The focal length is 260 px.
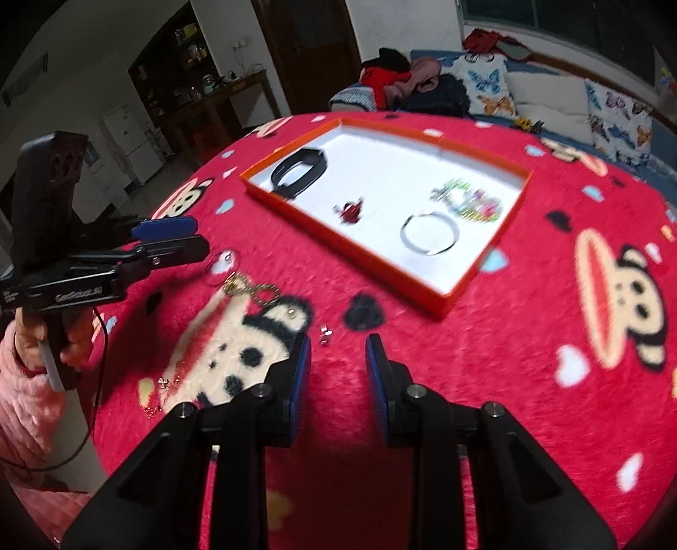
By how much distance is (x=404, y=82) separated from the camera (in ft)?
3.522

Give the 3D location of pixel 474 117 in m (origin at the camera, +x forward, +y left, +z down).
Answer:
(1.076, -0.731, -0.863)

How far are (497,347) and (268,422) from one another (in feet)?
0.485

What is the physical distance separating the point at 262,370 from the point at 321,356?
0.045 m

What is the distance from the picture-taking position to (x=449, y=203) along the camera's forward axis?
0.227m

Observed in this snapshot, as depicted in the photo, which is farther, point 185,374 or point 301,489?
point 185,374

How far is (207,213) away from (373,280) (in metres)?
0.268

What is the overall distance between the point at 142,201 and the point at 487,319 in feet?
12.238

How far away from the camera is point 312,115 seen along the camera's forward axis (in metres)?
0.508

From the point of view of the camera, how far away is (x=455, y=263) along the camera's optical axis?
188 millimetres

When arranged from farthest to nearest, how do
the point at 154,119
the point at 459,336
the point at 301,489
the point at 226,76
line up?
the point at 154,119
the point at 226,76
the point at 459,336
the point at 301,489

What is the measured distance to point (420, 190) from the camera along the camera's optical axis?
248mm

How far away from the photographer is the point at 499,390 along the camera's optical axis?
12.8cm

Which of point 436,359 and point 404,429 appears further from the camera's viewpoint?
point 436,359

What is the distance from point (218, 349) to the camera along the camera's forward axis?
0.616 ft

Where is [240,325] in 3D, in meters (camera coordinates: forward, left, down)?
(0.198, 0.081, 0.039)

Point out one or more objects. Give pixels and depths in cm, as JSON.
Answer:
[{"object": "small silver stud", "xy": [325, 332], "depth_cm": 18.0}]

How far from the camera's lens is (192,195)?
15.43 inches
